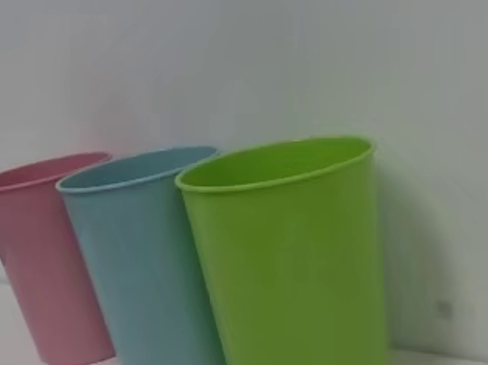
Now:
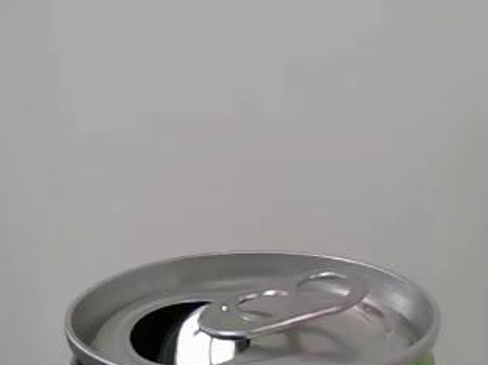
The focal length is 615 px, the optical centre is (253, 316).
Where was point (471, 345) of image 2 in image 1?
[219, 86]
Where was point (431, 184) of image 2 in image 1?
out of view
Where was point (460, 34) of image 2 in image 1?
out of view
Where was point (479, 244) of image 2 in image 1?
[220, 9]
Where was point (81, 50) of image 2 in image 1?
out of view
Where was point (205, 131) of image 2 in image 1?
out of view
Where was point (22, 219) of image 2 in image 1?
out of view
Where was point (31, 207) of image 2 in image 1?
out of view
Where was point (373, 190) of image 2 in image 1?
out of view
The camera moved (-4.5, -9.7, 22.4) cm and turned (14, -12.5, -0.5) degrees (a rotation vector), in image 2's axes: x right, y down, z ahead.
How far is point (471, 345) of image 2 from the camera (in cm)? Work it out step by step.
Same point in image 1: (219, 86)
Lens distortion: small
Without the rotation = (219, 86) rotated by (-14, 12.5, 0.5) degrees = (354, 245)
Parallax in x = 354 - 471 = -117 px
Pixels from centre = 354 - 253 = 101 px
Depth = (focal length × move right - pixels from centre × move ahead) / parallax = (615 × (-4.5) - 101 × 22.4) / (-117) = (-2767.5 - 2262.4) / (-117) = -5029.9 / (-117) = 43.0 cm
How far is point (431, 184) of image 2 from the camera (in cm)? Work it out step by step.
Same point in image 1: out of view, so can't triangulate
Depth ≈ 41.3 cm
